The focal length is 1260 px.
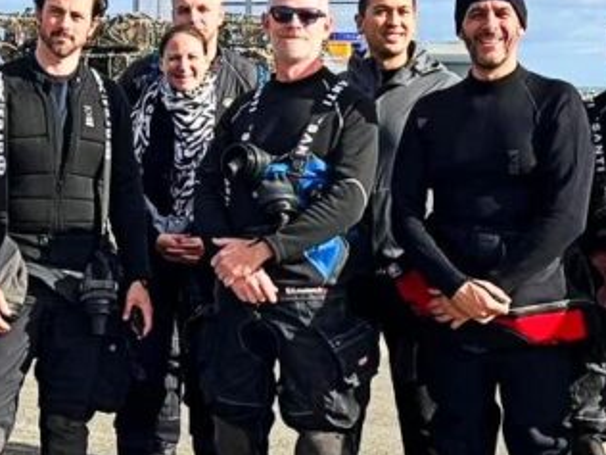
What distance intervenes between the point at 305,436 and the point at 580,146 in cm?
126

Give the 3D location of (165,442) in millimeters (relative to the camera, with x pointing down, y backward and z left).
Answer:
(1008, -5870, 645)

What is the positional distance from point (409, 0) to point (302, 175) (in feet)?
3.54

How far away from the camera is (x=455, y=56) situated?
29619mm

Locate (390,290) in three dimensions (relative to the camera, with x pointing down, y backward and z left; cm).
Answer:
(22, -434, -29)

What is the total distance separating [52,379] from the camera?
4.32 meters

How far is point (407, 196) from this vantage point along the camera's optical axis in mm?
4162

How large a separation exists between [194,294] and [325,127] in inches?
38.5

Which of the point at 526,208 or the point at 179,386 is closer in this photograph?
the point at 526,208

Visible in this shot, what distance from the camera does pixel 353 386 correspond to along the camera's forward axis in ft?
13.7

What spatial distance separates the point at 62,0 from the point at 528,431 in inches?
82.5

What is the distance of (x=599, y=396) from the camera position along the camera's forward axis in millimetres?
4429

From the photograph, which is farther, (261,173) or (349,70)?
(349,70)

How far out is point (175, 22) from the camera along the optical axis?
16.6 feet

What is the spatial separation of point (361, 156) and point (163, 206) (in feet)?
3.61

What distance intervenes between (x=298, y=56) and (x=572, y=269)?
115 cm

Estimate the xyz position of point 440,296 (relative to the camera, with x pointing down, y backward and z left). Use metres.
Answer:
(0.22, -4.05, -0.43)

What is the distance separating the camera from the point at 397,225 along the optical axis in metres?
4.16

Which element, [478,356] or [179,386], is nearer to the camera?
[478,356]

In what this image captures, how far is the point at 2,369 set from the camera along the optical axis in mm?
4231

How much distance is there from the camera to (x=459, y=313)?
3988 millimetres
